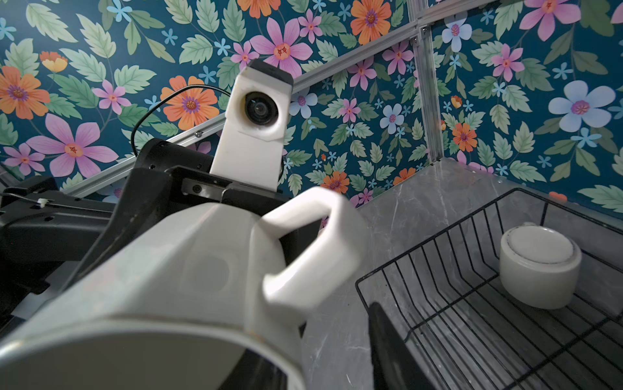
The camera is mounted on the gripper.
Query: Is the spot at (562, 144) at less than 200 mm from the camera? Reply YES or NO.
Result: NO
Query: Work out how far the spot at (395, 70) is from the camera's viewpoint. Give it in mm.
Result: About 654 mm
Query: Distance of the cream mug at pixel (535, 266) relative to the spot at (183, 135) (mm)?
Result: About 686 mm
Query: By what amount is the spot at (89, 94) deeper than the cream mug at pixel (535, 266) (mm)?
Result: About 169 mm
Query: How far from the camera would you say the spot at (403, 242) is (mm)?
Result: About 536 mm
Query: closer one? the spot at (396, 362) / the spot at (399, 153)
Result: The spot at (396, 362)
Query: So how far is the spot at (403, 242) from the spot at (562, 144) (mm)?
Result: About 369 mm
